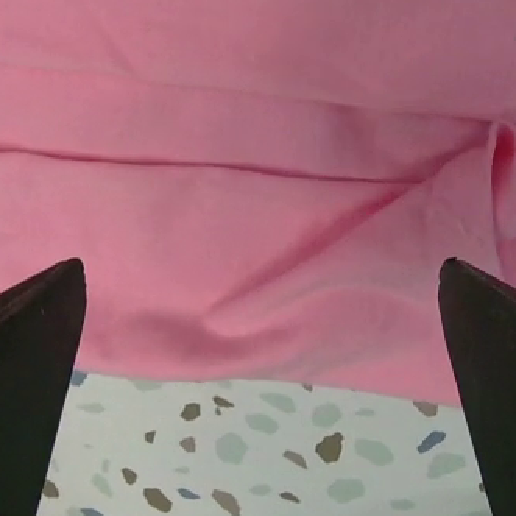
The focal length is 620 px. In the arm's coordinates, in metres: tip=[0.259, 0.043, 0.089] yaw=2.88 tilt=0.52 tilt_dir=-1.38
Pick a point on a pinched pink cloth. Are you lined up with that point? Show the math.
Pinched pink cloth: at (262, 66)
Spot straight below the gripper: (318, 161)
Error right in the picture ≈ -0.020 m
Error up in the picture ≈ 0.034 m
Picture right, in the arm's axes = (cos(yaw), sin(yaw)) = (cos(2.88), sin(2.88)) = (-0.966, 0.259)
Picture up, in the arm's axes = (-sin(yaw), cos(yaw)) = (-0.259, -0.966)
Move = error right × picture right + error up × picture up = -0.020 × (-0.966, 0.259) + 0.034 × (-0.259, -0.966) = (0.011, -0.038) m
New position = tip + move = (0.259, 0.043) + (0.011, -0.038) = (0.270, 0.005) m
Distance to move = √(0.011² + (-0.038)²) = 0.040 m
Lined up (within 0.02 m)? 0.040 ≥ 0.02, so no
